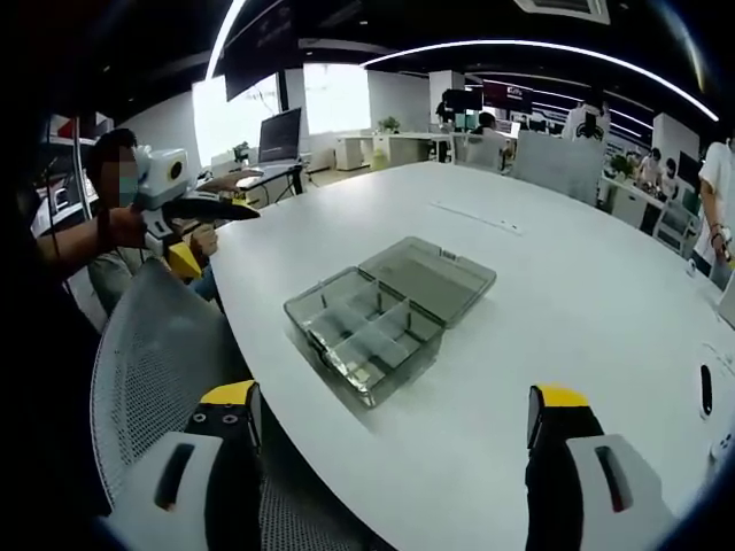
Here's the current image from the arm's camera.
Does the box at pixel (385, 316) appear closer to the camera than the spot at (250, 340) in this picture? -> Yes
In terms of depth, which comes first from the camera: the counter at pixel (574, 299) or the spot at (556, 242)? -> The counter at pixel (574, 299)
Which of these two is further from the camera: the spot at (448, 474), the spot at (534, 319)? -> The spot at (534, 319)
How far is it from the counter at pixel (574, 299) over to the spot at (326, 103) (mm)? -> Approximately 5344mm
